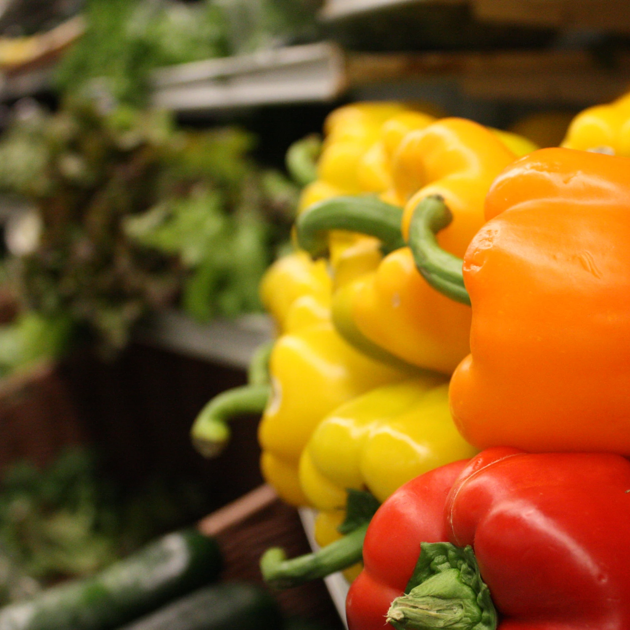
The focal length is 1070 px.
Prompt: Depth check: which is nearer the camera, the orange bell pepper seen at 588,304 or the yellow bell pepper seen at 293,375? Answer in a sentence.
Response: It looks like the orange bell pepper is nearer.

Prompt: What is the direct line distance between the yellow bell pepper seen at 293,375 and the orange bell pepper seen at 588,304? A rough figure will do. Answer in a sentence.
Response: It's about 15 cm.

